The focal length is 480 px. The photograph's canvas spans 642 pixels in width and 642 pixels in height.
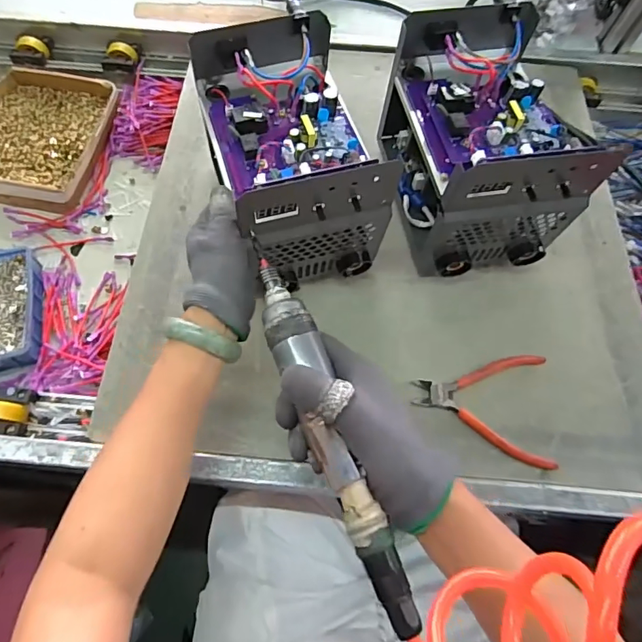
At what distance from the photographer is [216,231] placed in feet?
1.321

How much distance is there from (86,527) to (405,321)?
14.09 inches

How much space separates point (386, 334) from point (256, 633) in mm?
327

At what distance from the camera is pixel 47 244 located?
2.083ft

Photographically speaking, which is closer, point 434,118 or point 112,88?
point 434,118

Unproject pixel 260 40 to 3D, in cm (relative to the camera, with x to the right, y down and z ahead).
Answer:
(-6.3, -28.9, 45.3)

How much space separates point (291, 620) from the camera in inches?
21.41

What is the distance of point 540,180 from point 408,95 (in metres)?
0.171

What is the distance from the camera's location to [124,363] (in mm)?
525

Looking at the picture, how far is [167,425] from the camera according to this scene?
1.226 ft

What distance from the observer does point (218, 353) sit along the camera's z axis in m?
0.392

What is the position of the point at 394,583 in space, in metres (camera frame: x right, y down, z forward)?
(0.045, 0.161, 0.339)

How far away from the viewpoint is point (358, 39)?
2.339ft

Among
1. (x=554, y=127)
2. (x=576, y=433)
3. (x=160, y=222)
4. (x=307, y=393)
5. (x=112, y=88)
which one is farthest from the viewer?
(x=112, y=88)

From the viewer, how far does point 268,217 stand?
0.421 m

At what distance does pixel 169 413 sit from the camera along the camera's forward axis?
0.375m

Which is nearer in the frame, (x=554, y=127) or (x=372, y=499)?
(x=372, y=499)

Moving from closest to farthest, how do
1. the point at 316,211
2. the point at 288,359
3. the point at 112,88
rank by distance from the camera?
1. the point at 288,359
2. the point at 316,211
3. the point at 112,88

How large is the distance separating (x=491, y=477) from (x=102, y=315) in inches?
18.79

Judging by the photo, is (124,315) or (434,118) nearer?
(434,118)

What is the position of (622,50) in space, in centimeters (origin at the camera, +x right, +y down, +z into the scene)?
(46.1, -42.1, 71.1)

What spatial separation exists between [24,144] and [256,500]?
58.9 cm

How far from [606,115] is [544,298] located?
1.234 ft
